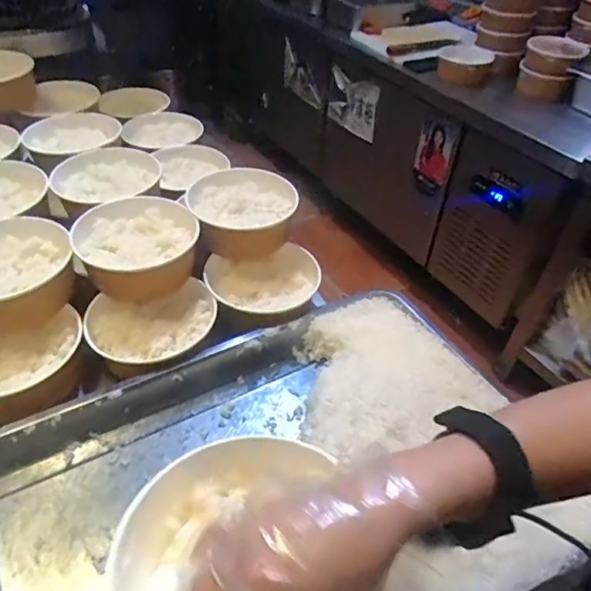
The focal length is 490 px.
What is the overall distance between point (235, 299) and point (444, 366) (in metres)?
0.28

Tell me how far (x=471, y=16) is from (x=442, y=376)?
5.185 feet

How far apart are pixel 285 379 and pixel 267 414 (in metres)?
0.06

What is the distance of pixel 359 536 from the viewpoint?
0.23 m

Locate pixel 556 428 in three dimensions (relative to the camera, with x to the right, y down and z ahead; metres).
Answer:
(0.155, 0.079, 0.291)

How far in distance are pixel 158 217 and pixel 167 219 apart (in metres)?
0.01

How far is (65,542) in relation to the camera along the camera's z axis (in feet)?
1.54

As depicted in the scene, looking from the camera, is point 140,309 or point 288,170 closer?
point 140,309

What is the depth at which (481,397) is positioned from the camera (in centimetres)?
55.9

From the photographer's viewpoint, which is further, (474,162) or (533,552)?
(474,162)

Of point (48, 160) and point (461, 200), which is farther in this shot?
point (461, 200)

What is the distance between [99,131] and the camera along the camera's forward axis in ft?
2.94

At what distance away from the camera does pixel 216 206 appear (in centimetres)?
72.0

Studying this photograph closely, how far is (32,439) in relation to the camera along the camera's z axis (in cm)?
51.3

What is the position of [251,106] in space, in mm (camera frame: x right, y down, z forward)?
(-190, -823, 2136)

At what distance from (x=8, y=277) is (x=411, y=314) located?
511 millimetres

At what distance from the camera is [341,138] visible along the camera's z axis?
6.265 feet

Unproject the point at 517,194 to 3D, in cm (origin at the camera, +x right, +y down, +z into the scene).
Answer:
(59.3, -27.1, 130.9)

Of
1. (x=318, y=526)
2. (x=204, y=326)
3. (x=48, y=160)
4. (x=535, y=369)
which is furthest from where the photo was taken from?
(x=535, y=369)

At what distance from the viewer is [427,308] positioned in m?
1.77

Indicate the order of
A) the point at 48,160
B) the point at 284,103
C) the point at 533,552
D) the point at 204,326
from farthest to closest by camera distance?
the point at 284,103 → the point at 48,160 → the point at 204,326 → the point at 533,552

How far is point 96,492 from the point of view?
1.660 ft

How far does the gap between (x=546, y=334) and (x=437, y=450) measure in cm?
131.3
